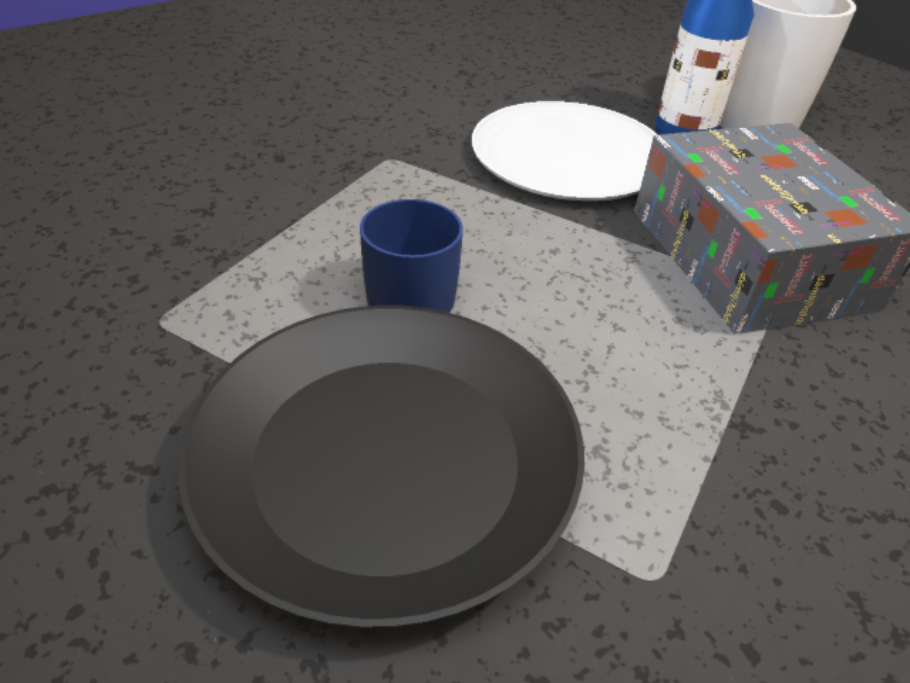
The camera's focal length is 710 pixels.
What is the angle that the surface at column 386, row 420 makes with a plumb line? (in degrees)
90 degrees

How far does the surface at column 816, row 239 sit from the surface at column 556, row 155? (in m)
0.250 m

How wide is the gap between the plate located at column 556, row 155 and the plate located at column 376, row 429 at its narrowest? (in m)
0.176 m

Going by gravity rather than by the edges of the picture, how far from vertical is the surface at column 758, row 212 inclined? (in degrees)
90 degrees

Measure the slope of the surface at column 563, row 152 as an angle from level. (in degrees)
0 degrees

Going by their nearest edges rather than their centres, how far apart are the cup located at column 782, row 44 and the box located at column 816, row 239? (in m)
0.102 m

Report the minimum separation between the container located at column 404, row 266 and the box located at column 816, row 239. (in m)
0.163 m

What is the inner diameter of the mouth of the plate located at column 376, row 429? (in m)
0.191 m

